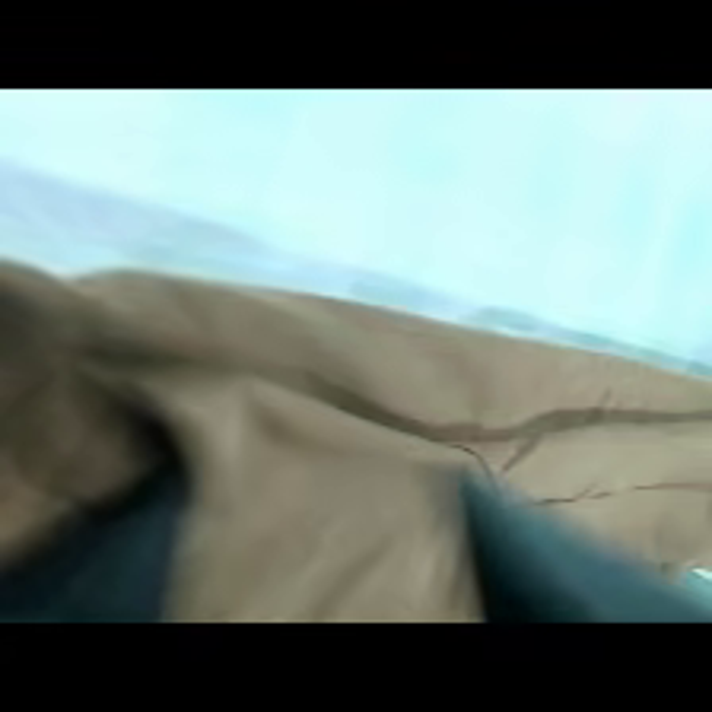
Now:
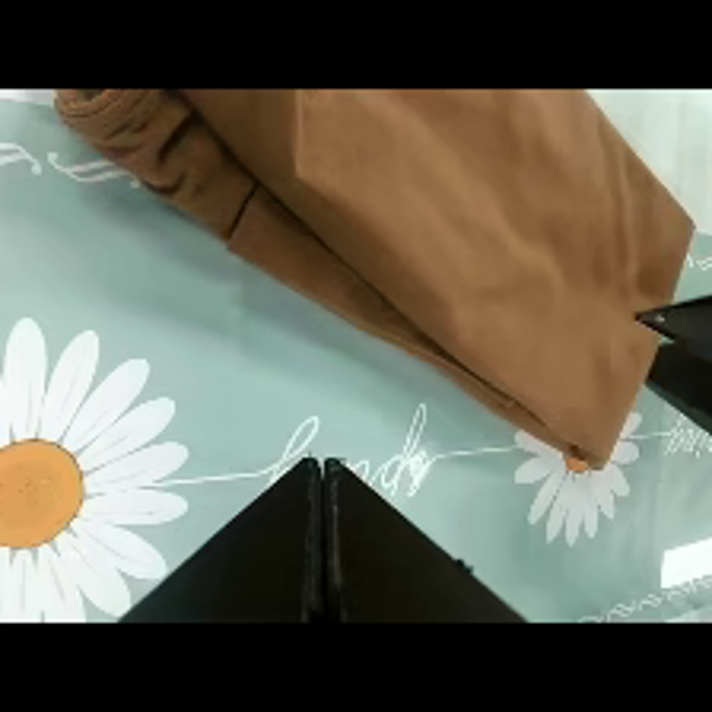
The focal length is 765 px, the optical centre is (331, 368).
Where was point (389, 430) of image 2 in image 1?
out of view
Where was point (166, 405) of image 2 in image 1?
out of view
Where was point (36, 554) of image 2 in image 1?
out of view
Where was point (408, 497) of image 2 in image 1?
out of view
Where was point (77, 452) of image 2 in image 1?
out of view
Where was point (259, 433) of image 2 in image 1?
out of view
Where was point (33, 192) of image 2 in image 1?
out of view
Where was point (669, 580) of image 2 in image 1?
out of view
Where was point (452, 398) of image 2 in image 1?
out of view
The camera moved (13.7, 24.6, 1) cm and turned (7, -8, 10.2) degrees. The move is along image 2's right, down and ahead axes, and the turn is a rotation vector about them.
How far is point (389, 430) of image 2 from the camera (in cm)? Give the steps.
In image 1: out of view, so can't triangulate
Depth ≈ 36.0 cm
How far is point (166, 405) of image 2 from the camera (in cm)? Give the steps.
In image 1: out of view, so can't triangulate
Depth ≈ 29.2 cm
